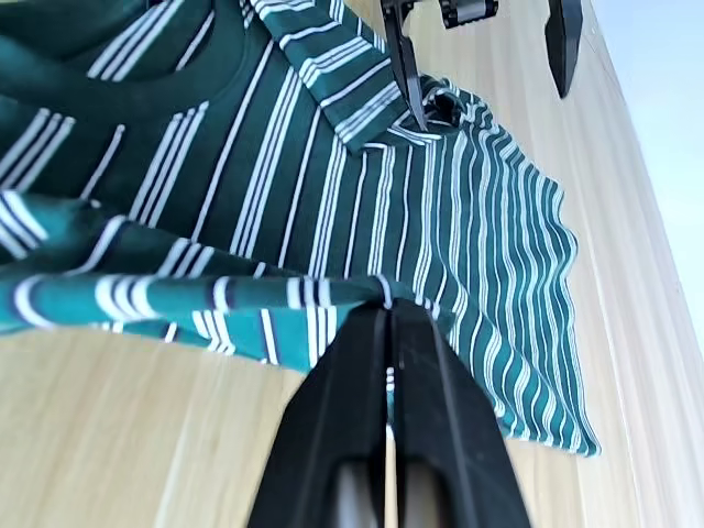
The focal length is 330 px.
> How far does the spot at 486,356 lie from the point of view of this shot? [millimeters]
about 254 mm
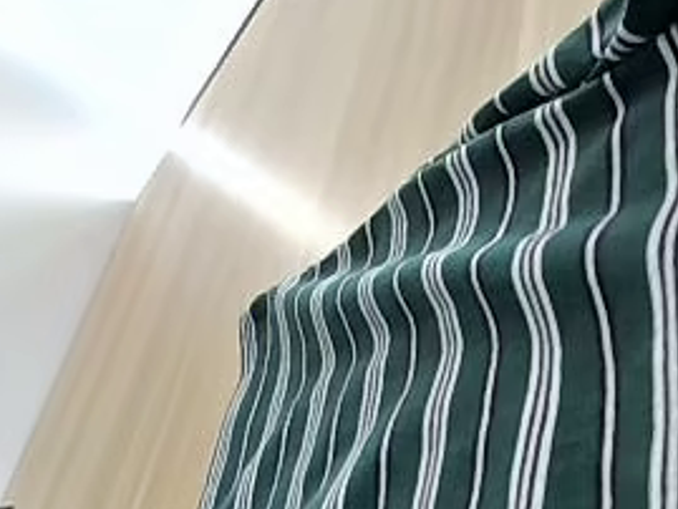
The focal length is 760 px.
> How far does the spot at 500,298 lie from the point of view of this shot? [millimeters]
about 187 mm
